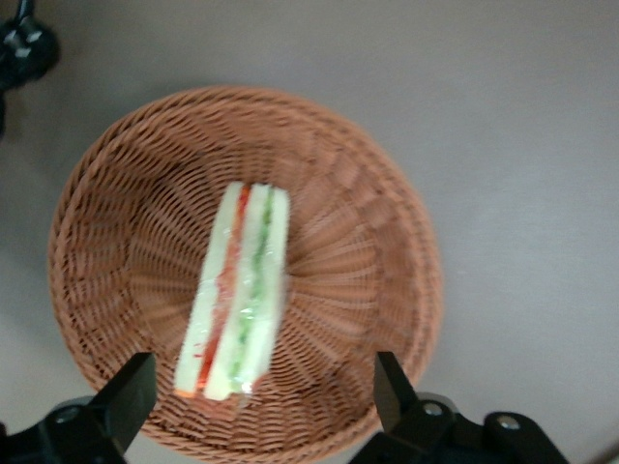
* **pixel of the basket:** (x=127, y=193)
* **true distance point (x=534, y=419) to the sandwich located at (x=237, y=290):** 11 inches
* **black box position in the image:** Can't see any black box
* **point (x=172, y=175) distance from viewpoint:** 12 inches
